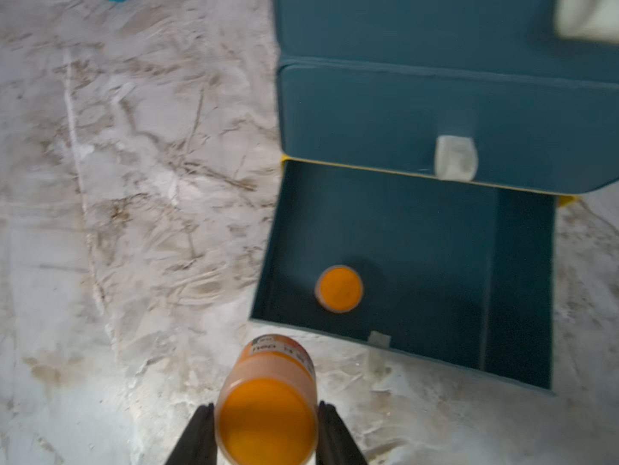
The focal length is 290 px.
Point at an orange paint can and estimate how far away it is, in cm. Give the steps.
Position in the image: (266, 404)
Edges: (215, 408), (316, 406)
Size in the image = √((316 − 215)² + (408 − 406)²) = 101 px
Actual size ≈ 3.0 cm
Depth = focal length × actual size ÷ size in the image = 290 × 3.0 ÷ 101 = 8.6 cm
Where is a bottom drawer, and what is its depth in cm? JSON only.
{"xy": [446, 247], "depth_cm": 24.8}
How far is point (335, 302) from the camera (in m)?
0.213
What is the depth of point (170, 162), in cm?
29.3
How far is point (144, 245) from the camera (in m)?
0.276
